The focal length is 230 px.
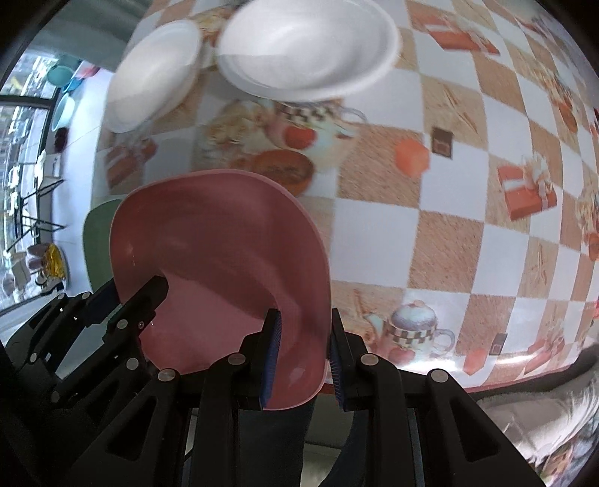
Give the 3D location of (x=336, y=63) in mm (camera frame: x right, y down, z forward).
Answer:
(27, -149, 132)

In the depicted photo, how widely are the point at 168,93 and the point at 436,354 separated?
36.7 cm

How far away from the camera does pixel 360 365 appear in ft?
0.243

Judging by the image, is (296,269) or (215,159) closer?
(296,269)

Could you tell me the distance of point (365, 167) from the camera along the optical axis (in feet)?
0.549

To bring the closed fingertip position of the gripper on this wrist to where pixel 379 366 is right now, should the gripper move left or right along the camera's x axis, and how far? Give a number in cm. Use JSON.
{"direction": "right", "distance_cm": 2.6}

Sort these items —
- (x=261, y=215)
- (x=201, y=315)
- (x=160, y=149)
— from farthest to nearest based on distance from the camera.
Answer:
1. (x=160, y=149)
2. (x=201, y=315)
3. (x=261, y=215)

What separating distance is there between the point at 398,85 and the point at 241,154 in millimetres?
145

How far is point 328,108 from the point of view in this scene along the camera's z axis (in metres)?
0.159

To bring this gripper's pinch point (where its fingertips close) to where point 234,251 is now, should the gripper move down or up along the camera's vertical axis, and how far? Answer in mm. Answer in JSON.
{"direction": "up", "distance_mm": 39}

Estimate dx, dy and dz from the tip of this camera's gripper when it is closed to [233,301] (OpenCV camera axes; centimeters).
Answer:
(-4.3, -0.9, 0.8)

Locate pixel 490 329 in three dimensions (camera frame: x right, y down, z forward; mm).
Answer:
(198, 76, 174)

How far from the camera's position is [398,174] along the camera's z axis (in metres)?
0.164

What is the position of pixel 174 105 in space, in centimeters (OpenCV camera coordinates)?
(-11.6, -13.8, 15.6)

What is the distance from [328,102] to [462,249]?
0.168 meters

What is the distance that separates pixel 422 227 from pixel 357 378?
5.58 inches

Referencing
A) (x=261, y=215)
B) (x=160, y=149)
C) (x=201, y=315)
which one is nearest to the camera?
(x=261, y=215)

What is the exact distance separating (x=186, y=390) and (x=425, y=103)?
0.791ft

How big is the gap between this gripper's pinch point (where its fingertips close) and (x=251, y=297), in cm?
3.4

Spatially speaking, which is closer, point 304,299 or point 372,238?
point 304,299

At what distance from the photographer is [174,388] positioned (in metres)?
0.061

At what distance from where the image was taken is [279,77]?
140 mm

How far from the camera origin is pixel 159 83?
0.152 m

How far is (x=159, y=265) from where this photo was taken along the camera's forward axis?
129 mm

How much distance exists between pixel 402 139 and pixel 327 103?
0.219ft

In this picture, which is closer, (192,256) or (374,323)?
(192,256)

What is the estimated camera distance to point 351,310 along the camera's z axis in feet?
0.618
